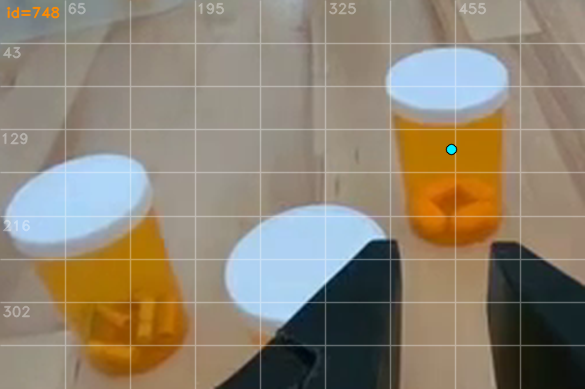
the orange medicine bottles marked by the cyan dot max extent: 8cm.
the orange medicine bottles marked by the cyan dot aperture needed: 4cm.
